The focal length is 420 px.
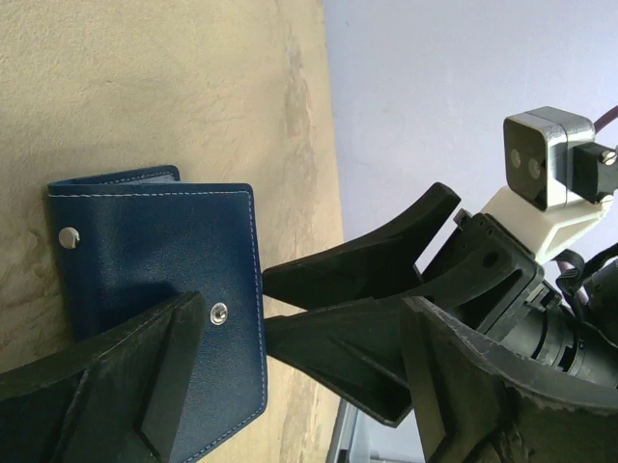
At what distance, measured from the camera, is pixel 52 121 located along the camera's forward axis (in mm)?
133

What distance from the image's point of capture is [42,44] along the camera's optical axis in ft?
0.426

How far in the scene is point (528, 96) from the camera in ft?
1.620

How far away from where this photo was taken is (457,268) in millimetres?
184

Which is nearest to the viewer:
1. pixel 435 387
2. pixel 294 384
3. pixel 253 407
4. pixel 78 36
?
pixel 435 387

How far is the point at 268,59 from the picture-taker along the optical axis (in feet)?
1.026

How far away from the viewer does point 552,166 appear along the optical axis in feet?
0.597

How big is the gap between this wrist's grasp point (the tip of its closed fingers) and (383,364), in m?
0.070

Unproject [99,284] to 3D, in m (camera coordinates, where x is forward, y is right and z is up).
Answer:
(0.129, -0.064, -0.016)

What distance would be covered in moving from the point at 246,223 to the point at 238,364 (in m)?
0.059

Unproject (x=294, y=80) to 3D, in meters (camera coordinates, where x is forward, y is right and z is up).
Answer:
(0.376, -0.012, 0.136)

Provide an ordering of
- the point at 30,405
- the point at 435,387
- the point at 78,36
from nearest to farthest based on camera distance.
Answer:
1. the point at 30,405
2. the point at 435,387
3. the point at 78,36

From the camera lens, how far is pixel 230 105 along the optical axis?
0.827ft

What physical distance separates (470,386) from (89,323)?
0.111 m

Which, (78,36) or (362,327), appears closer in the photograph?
(78,36)

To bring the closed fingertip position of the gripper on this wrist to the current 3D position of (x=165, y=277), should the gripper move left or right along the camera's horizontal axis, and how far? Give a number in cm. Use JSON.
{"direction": "left", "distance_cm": 4.7}

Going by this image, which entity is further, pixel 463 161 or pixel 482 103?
pixel 463 161

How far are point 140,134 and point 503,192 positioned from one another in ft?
0.607

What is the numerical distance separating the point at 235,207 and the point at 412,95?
42.4 cm

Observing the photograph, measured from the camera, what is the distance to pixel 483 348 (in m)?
0.091

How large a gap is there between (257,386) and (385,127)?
0.440m

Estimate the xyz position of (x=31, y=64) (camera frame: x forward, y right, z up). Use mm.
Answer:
(126, -83, 50)

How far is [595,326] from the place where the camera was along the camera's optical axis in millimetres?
218

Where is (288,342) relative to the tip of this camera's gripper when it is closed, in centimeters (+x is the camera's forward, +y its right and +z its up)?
(4.6, -0.6, -2.7)

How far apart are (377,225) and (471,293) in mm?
448

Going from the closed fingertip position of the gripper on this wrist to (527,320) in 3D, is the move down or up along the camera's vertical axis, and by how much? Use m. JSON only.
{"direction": "down", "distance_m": 0.020}

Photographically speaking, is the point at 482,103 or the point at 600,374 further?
the point at 482,103
